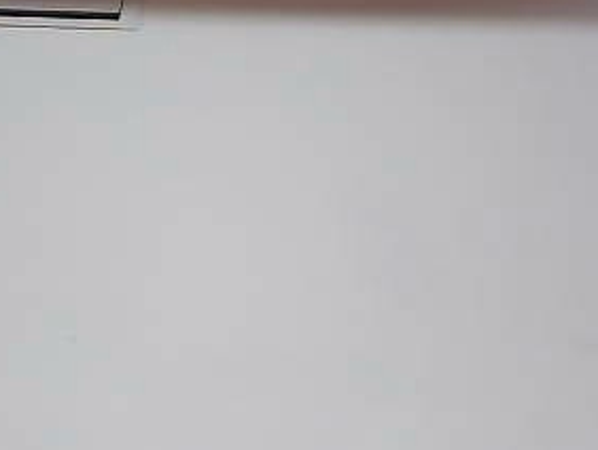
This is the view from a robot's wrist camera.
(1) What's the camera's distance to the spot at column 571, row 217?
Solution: About 45.3 cm from the camera.
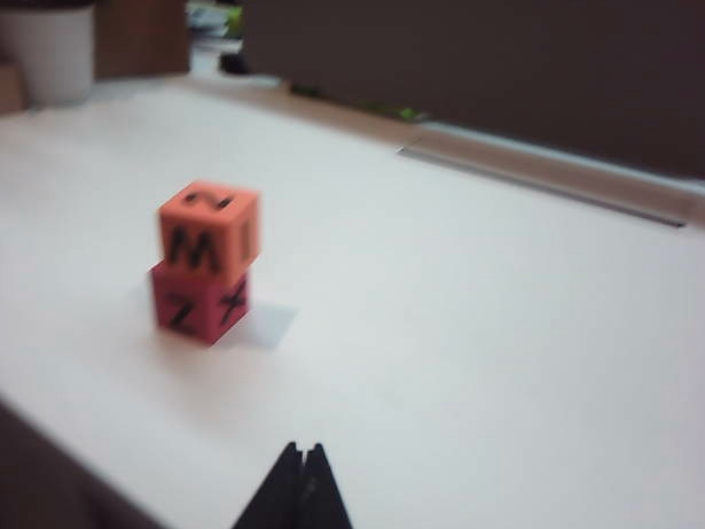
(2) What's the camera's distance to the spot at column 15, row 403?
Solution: About 32.3 cm from the camera.
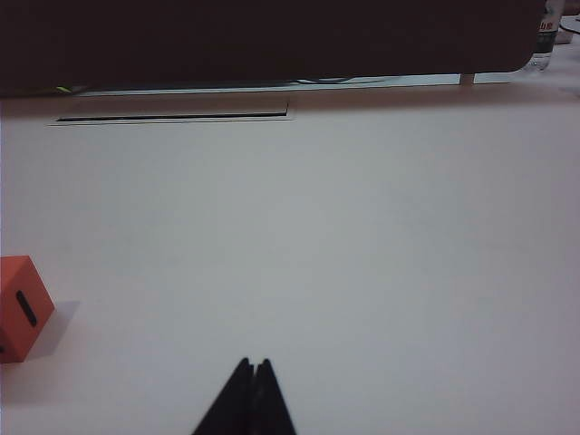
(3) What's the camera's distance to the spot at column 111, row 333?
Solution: About 28.7 cm from the camera.
